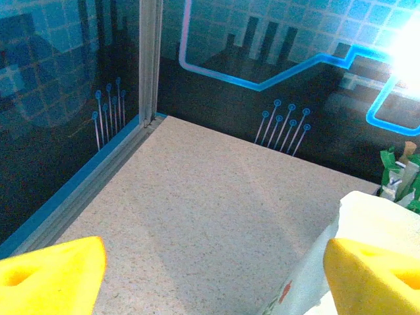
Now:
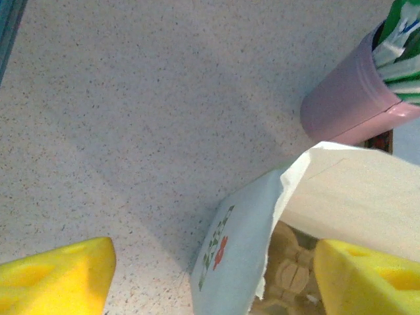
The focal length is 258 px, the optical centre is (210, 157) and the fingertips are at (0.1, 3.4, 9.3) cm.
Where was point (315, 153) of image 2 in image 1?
[346, 203]
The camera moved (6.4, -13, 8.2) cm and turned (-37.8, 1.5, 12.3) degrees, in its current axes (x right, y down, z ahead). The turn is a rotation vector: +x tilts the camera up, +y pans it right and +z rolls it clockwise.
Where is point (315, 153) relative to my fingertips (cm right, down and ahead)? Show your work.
Match in image 1: (346, 203)
Lens distortion: small
Without the rotation = (346, 203) rotated by (37.8, -1.5, -12.3) degrees = (345, -13)
Disparity in y = -13 - 153 = -166 px
Pixels from centre = -13 - 157 = -170 px
Depth = (focal length * move down - pixels from centre * move ahead) / disparity = (258 * (-13) - (-170) * 8.2) / (-166) = (-3354 - (-1394)) / (-166) = -1960 / (-166) = 11.8 cm
Right of the camera = (x - centre x) * depth / focal length = (315 - 210) * 11.8 / 258 = 4.8 cm
Down from the camera = (y - centre y) * depth / focal length = (153 - 157) * 11.8 / 258 = -0.2 cm
Offset = (right, down, depth) - fingertips = (4.8, -0.2, 11.8) - (0.1, 3.4, 9.3) = (4.7, -3.6, 2.5) cm
Between the fingers? no
